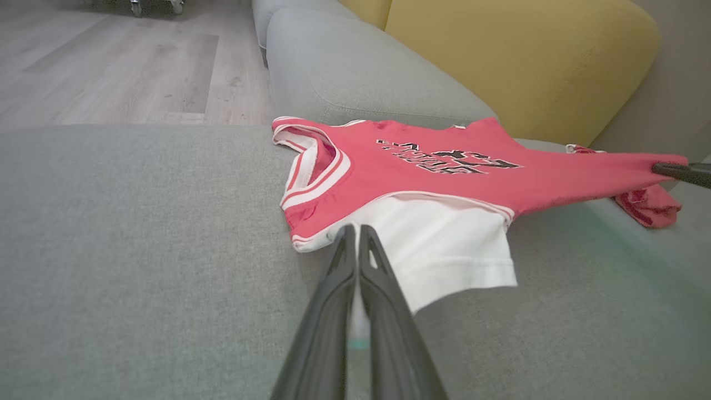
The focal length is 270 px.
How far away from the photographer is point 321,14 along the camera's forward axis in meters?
1.186

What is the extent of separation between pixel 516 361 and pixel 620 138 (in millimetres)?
931

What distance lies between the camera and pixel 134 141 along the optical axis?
28.9 cm

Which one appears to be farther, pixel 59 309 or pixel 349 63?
pixel 349 63

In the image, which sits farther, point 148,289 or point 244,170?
point 244,170

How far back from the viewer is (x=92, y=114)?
2.972 ft

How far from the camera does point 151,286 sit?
0.171 meters

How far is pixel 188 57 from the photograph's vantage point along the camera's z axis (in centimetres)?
145.5

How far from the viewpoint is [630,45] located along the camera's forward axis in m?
0.603

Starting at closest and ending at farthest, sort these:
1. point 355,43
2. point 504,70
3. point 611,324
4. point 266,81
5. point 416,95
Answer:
1. point 611,324
2. point 416,95
3. point 504,70
4. point 355,43
5. point 266,81

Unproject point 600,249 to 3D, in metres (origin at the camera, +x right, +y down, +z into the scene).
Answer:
(0.288, 0.044, 0.307)

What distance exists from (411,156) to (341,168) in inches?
3.75

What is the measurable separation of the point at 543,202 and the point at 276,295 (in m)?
0.220

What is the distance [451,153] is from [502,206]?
0.160m

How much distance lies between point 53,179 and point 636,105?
3.911 ft

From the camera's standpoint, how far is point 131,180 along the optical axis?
23.7cm

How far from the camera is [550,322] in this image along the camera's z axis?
21.9 cm

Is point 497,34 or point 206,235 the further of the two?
point 497,34

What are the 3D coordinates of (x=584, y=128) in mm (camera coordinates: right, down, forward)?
(664, -242, 759)

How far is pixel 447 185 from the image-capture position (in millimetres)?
231

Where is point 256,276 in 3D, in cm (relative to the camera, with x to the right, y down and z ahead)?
(-6.9, 4.6, 19.1)

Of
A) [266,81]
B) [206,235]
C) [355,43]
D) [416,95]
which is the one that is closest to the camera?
[206,235]

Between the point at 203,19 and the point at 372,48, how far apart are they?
1958mm
